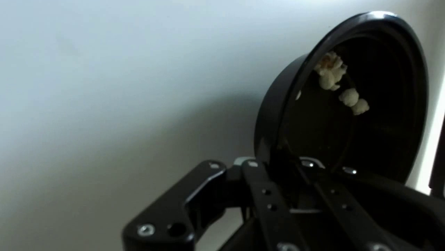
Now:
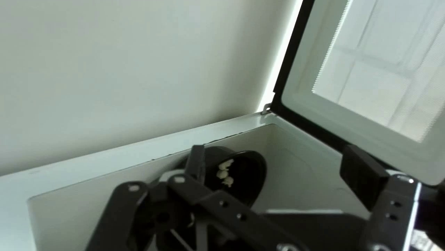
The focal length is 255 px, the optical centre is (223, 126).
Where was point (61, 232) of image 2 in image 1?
out of view
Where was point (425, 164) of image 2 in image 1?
out of view
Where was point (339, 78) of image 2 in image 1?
out of view
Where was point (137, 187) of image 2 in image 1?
on the gripper
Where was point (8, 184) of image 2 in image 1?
out of view
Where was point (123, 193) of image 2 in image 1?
on the gripper
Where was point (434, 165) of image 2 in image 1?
out of view
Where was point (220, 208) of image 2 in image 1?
on the gripper
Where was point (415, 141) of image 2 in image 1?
out of view
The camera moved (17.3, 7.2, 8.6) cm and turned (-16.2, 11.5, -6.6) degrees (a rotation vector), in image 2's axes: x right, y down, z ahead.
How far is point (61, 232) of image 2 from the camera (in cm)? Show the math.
Same point in image 1: out of view, so can't triangulate
Depth by eye ≈ 26.2 cm
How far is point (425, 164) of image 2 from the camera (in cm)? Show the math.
Same point in image 1: out of view, so can't triangulate
Depth by eye ≈ 29.5 cm
